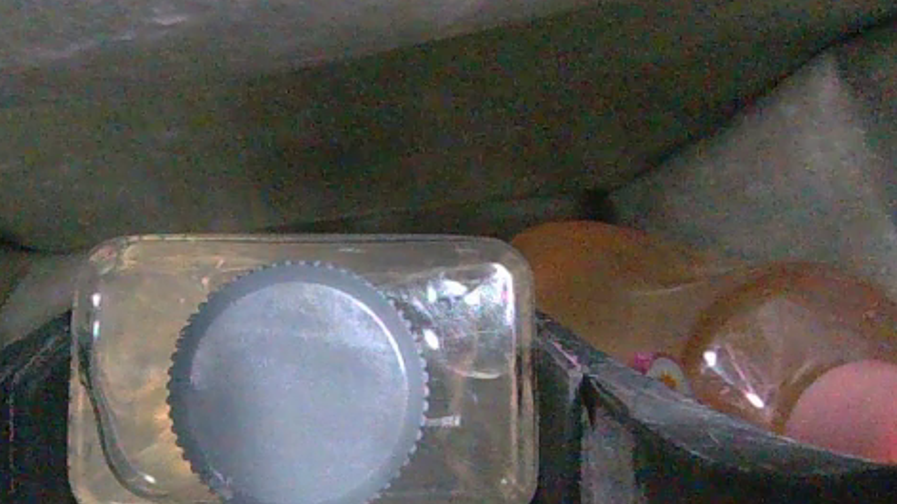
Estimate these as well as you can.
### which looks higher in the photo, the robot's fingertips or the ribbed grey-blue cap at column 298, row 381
the robot's fingertips

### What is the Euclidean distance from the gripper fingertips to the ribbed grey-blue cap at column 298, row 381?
0.056 m

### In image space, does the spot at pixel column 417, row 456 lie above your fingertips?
no

